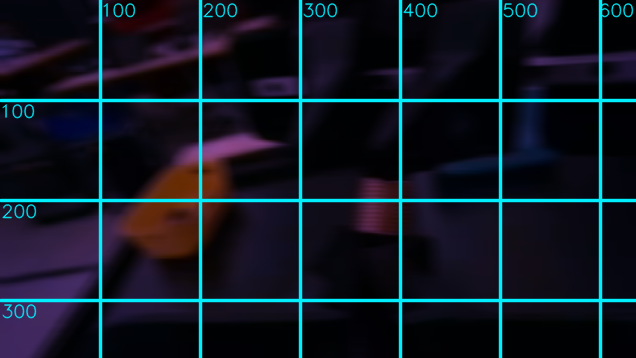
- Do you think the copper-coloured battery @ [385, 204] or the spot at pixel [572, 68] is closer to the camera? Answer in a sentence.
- It's the copper-coloured battery @ [385, 204].
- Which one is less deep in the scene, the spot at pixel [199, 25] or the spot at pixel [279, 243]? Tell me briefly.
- The spot at pixel [279, 243].
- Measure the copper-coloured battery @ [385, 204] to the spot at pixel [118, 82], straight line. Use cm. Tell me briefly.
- Somewhere around 354 cm.
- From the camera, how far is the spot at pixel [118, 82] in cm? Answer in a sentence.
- I'd estimate 303 cm.
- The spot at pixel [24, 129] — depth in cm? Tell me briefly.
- Roughly 283 cm.
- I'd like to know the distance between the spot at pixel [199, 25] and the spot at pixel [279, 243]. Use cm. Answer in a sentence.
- That's roughly 282 cm.
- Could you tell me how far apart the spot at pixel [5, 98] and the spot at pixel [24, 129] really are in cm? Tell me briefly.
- roughly 28 cm
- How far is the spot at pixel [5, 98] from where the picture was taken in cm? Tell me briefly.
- 276 cm, roughly.
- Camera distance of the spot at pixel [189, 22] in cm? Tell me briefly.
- Roughly 290 cm from the viewpoint.
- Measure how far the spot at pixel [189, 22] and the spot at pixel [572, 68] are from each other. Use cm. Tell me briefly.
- roughly 329 cm
